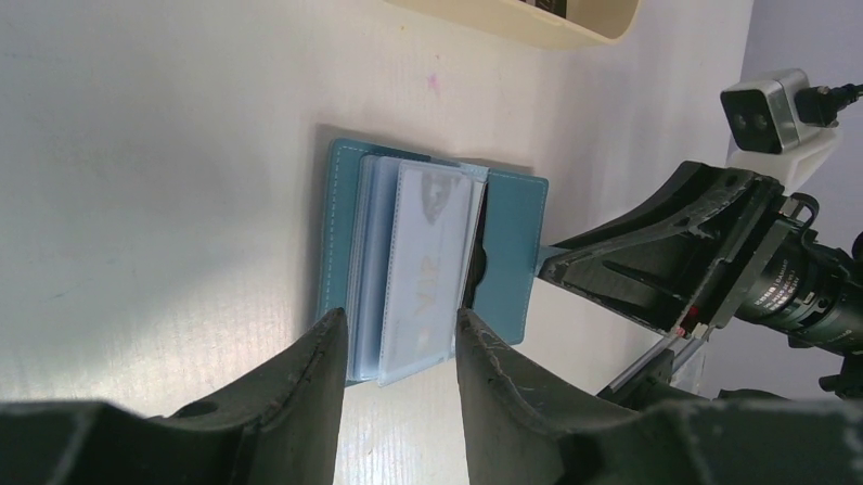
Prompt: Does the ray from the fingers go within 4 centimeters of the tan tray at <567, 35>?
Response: no

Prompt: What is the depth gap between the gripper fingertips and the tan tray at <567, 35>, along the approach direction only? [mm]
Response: Estimated 146 millimeters.

